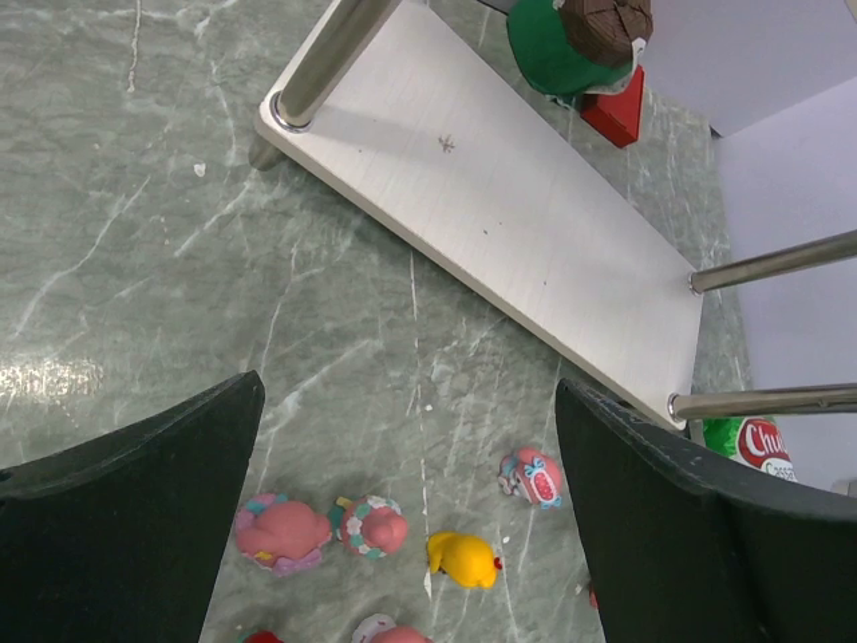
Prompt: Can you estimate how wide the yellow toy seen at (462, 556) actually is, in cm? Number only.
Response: 3.4

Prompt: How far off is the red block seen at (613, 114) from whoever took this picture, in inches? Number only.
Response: 25.5

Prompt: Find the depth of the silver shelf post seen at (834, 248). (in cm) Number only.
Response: 49.2

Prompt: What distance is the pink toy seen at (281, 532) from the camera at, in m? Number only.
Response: 0.314

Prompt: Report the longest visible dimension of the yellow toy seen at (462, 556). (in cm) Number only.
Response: 6.1

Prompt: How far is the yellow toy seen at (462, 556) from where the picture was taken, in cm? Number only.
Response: 39.2

